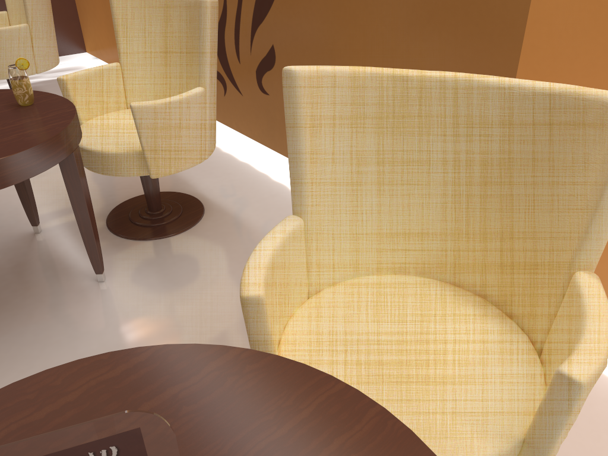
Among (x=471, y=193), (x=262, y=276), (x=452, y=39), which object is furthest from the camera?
(x=452, y=39)

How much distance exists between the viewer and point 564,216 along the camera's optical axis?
1096 mm

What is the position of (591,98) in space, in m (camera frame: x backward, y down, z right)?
(-1.02, -0.25, 0.55)

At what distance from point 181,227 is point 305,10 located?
3.82ft

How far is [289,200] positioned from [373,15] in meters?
1.01

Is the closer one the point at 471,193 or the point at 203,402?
the point at 203,402

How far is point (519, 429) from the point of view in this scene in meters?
0.99

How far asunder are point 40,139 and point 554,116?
4.92 ft

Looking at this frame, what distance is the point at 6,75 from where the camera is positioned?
3497mm

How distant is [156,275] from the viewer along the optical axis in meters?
2.21

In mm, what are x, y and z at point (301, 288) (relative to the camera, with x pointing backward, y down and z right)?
(-1305, 151, -7)

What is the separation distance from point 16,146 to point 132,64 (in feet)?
3.44

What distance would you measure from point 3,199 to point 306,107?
7.52 feet

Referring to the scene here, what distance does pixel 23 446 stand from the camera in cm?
35

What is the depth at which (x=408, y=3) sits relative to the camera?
196cm

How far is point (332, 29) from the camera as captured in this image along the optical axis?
234 cm

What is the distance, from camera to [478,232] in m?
1.29

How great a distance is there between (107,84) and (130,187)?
0.60 meters

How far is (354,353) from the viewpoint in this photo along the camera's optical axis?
117cm

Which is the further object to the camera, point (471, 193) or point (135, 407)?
point (471, 193)

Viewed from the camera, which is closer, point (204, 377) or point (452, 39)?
point (204, 377)

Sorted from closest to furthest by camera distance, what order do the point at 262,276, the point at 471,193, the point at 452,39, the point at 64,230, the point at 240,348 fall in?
the point at 240,348 → the point at 262,276 → the point at 471,193 → the point at 452,39 → the point at 64,230

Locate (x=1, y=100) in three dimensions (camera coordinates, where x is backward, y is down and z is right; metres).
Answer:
(-2.06, -0.50, -1.18)
